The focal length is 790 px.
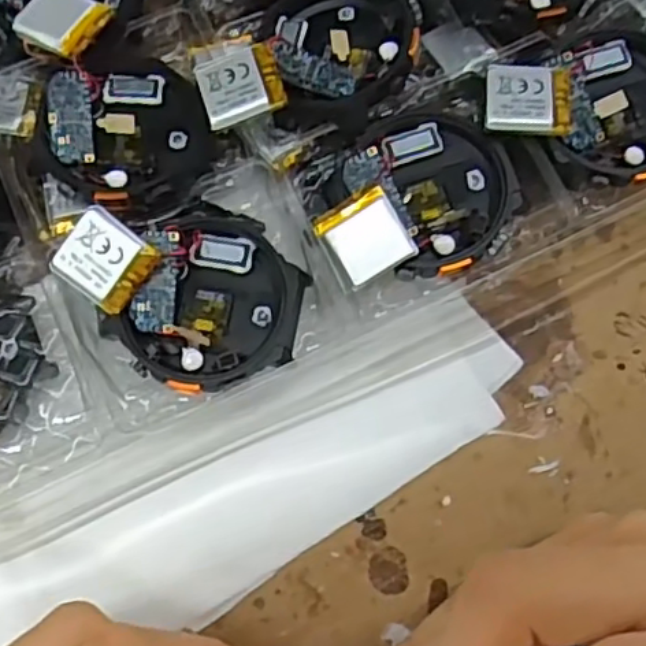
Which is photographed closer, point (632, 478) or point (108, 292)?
point (108, 292)

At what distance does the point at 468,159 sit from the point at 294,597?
137 millimetres

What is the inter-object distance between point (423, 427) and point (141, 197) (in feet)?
0.351

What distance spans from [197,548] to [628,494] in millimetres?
128

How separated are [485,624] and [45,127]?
0.591 feet

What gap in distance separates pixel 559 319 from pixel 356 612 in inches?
4.28

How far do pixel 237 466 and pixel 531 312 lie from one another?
0.343 feet

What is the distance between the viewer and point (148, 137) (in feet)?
0.789

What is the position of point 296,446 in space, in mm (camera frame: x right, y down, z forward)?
(-8, 37, 235)

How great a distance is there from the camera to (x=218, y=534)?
22.9 cm

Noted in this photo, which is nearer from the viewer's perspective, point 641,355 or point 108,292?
point 108,292

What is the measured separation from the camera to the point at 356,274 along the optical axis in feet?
0.715

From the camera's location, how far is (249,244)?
0.733 ft

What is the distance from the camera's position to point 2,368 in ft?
0.726

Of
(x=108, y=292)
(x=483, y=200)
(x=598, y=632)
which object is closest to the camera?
(x=598, y=632)

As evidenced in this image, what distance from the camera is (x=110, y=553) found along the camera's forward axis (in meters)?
0.225

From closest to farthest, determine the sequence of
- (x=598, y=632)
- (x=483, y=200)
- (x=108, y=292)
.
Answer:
(x=598, y=632) < (x=108, y=292) < (x=483, y=200)

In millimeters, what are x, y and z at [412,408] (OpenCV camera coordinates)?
(27, 26, 238)

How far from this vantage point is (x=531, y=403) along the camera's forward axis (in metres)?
0.244

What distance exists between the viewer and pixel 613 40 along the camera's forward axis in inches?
9.50

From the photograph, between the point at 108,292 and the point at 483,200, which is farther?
the point at 483,200

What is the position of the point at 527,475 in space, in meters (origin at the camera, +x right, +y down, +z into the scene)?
(0.061, 0.046, 0.237)

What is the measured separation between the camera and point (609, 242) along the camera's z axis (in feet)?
0.853
